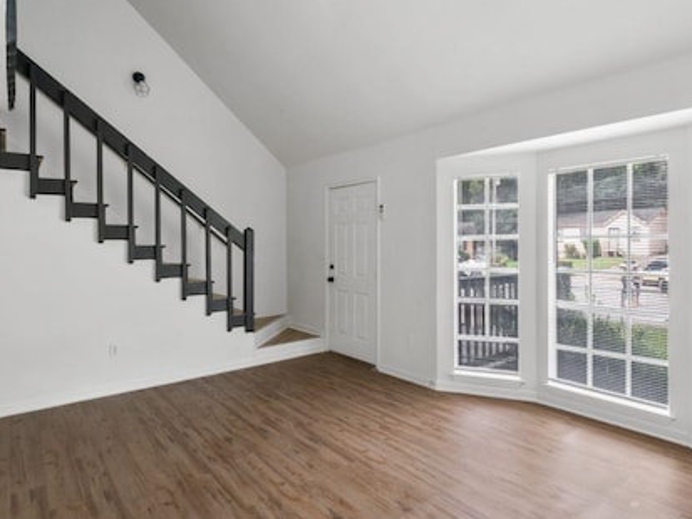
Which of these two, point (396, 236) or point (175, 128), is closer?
point (396, 236)

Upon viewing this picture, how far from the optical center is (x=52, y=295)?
4.19 metres

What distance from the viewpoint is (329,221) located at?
224 inches

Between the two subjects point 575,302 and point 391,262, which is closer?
point 575,302

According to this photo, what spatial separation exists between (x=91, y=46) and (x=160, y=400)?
391 centimetres

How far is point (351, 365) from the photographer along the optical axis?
509 cm

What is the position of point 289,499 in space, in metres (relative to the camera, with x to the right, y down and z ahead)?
(-0.29, 1.28, 2.54)

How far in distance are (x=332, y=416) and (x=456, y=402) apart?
3.46 feet

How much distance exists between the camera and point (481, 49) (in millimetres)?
3027

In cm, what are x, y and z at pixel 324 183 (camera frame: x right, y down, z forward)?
(-25, -97, 575)

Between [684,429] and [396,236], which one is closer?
[684,429]

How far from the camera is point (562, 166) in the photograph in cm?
353

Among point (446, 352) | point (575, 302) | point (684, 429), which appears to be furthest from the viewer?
point (446, 352)

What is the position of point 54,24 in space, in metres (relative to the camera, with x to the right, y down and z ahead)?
(-3.06, -2.51, 5.04)

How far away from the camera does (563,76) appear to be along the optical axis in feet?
9.64

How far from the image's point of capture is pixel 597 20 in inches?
96.4

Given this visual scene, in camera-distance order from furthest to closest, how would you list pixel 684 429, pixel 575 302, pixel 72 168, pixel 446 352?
pixel 72 168 → pixel 446 352 → pixel 575 302 → pixel 684 429

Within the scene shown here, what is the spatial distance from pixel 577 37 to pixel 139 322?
14.2 ft

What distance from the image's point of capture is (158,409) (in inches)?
158

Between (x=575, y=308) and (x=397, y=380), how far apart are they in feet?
6.01

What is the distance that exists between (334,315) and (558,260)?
2862 millimetres

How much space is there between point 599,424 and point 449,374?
1.29 metres

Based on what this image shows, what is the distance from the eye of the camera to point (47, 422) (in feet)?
12.5
